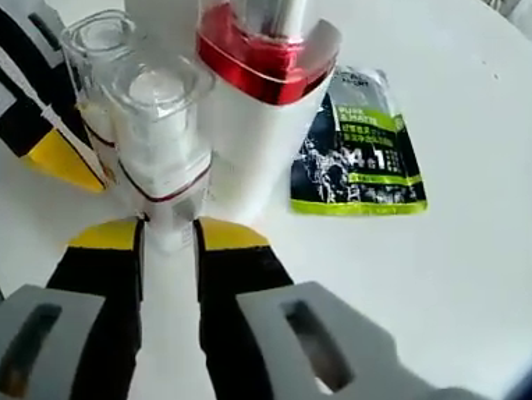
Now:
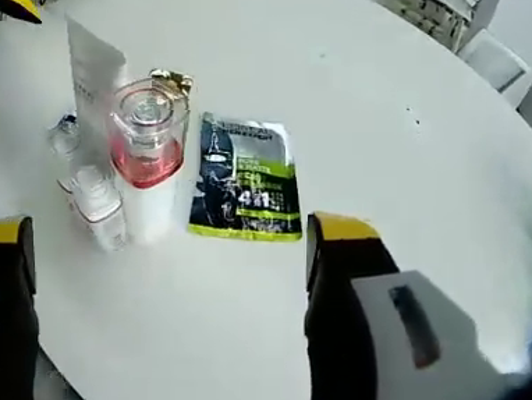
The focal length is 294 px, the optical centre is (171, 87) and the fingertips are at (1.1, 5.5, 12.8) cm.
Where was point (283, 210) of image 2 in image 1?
[401, 173]
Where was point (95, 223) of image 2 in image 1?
[160, 202]
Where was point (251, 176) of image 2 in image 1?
[358, 129]
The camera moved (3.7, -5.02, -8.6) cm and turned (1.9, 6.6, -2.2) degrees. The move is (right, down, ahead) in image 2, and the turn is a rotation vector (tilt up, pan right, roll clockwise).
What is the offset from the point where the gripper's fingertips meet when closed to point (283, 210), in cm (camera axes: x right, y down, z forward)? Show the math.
Same point in image 1: (401, 173)
Lens distortion: too large to triangulate
Depth by eye ≈ 26.8 cm
Right of the camera ≈ 11.6 cm
Down from the camera ≈ 12.7 cm
Offset = (right, down, depth) − fingertips = (11.6, 12.7, 26.8) − (1.1, 5.5, 12.8) = (10.5, 7.2, 14.0) cm
Is that point where the fingertips would close? no
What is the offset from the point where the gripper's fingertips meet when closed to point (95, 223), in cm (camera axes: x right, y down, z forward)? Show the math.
Same point in image 1: (160, 202)
Lens distortion: too large to triangulate
Depth by eye ≈ 18.1 cm
Right of the camera ≈ -5.2 cm
Down from the camera ≈ 9.3 cm
Offset = (right, down, depth) − fingertips = (-5.2, 9.3, 18.1) − (1.1, 5.5, 12.8) = (-6.3, 3.8, 5.3) cm
Is that point where the fingertips would close? no
